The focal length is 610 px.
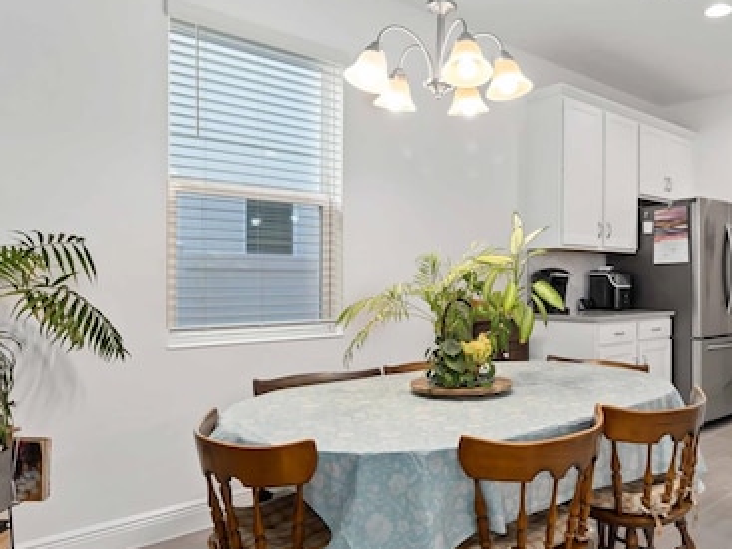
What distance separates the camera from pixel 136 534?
290cm

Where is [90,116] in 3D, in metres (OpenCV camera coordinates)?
(-1.14, -0.66, 2.85)

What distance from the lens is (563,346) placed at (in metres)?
4.18

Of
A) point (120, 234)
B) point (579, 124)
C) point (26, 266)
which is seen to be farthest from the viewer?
point (579, 124)

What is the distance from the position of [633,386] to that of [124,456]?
2.22 metres

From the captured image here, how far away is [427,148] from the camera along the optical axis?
389 centimetres

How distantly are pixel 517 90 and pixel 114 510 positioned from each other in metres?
2.47

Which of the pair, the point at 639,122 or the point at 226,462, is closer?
the point at 226,462

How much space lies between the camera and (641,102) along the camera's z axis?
5550mm

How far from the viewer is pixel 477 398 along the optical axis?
2.08 metres

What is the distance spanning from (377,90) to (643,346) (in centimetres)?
316

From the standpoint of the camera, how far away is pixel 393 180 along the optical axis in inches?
147

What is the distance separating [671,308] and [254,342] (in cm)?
330

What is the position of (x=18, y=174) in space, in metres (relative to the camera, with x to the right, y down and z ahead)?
(-1.35, -0.39, 2.70)

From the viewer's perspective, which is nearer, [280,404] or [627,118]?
[280,404]

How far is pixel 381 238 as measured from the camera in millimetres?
3672

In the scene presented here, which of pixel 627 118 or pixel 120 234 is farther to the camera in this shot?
pixel 627 118

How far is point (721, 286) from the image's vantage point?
15.1 feet

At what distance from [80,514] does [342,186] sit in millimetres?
2001

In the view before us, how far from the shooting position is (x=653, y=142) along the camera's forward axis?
491 cm

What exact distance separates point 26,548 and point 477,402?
1.95m

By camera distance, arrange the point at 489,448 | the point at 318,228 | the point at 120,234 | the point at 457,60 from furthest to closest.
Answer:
the point at 318,228 → the point at 120,234 → the point at 457,60 → the point at 489,448

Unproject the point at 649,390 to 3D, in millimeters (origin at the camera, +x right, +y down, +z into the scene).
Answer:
(1048, 428, 2105)
